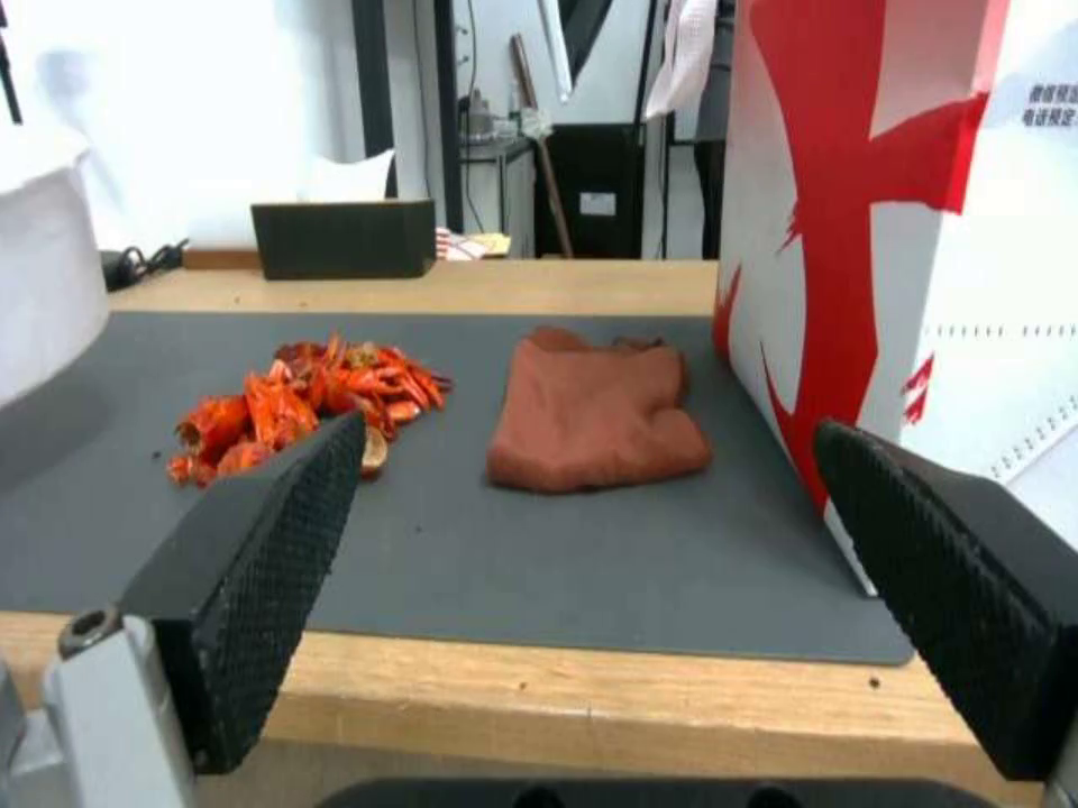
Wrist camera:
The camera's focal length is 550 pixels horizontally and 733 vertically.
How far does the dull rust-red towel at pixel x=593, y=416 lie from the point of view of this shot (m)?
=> The depth is 0.346 m.
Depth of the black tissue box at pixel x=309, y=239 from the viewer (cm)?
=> 75.5 cm, roughly.
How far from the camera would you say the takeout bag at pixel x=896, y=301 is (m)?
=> I'd estimate 0.226 m.
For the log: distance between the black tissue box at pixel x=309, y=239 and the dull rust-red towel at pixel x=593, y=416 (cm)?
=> That's roughly 56.6 cm.
